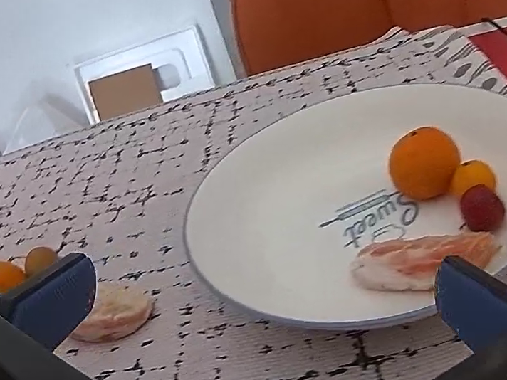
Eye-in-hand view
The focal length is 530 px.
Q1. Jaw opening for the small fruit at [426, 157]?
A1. 1.5 inches

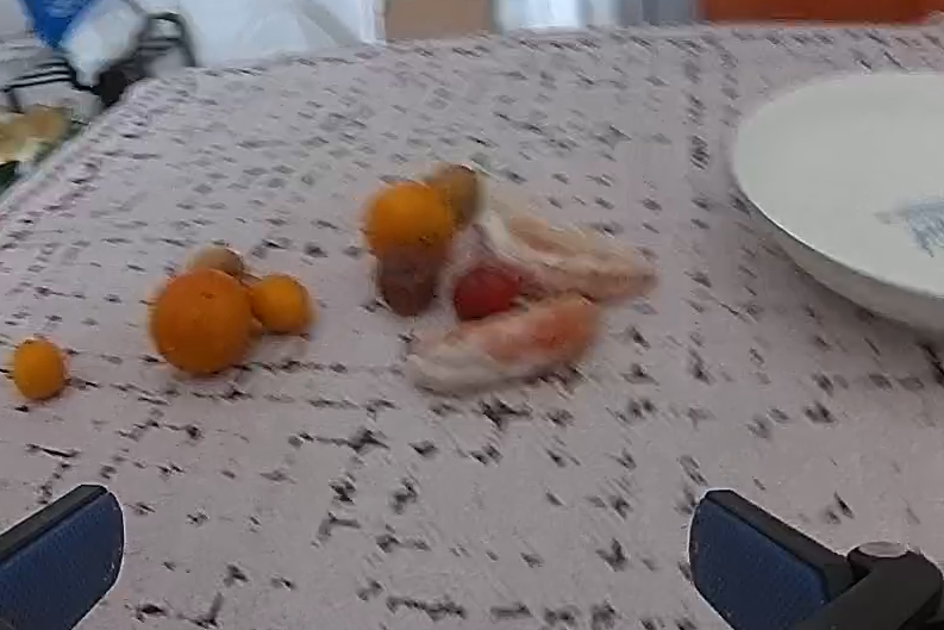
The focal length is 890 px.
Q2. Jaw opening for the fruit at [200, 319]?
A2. 1.6 inches

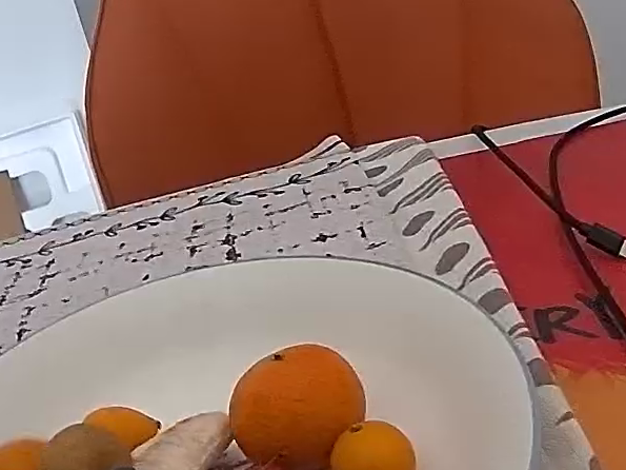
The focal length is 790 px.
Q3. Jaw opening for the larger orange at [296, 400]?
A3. 1.4 inches

